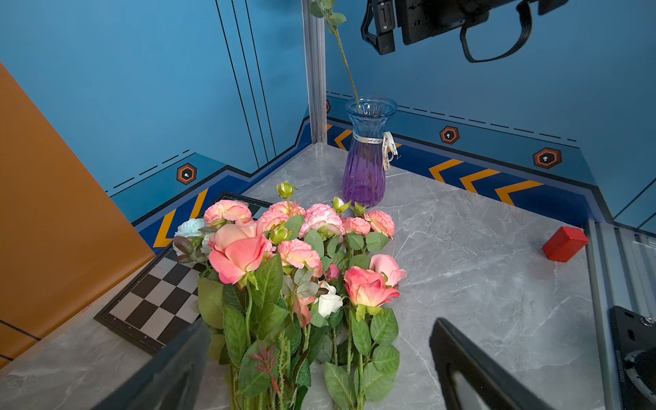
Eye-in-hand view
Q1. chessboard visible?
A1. Yes

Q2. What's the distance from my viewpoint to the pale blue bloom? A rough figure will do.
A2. It's 16 inches away.

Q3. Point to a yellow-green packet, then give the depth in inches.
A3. The camera can't see the yellow-green packet from here.

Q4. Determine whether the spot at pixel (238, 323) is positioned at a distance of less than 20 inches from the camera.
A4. Yes

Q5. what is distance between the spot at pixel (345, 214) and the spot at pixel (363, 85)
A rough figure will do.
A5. I get 14 inches.

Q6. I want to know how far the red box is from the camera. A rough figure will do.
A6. The camera is 16 inches from the red box.

